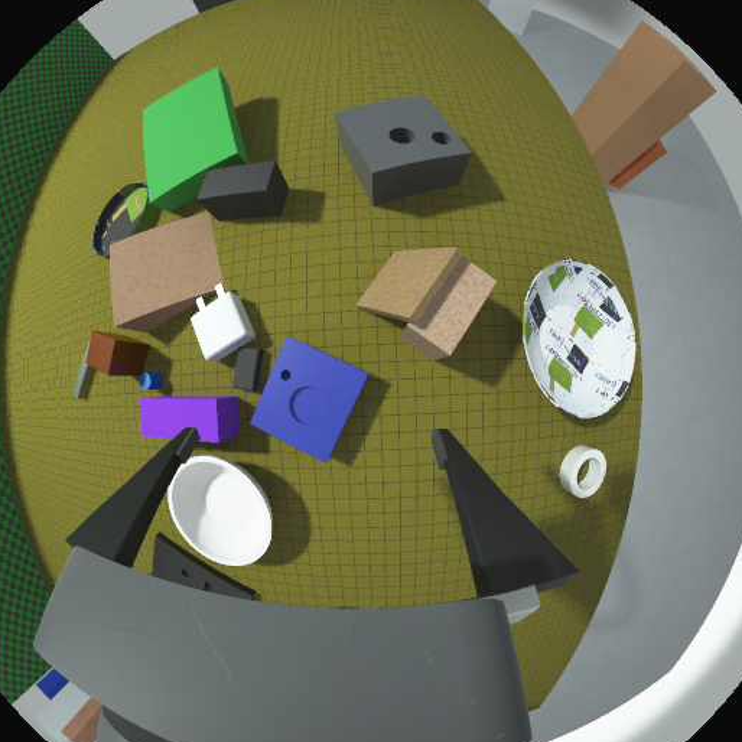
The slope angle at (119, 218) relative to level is 0°.
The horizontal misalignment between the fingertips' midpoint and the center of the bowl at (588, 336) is 8 in.
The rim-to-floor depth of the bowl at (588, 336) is 1 in.
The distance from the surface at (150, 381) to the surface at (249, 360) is 4 in.
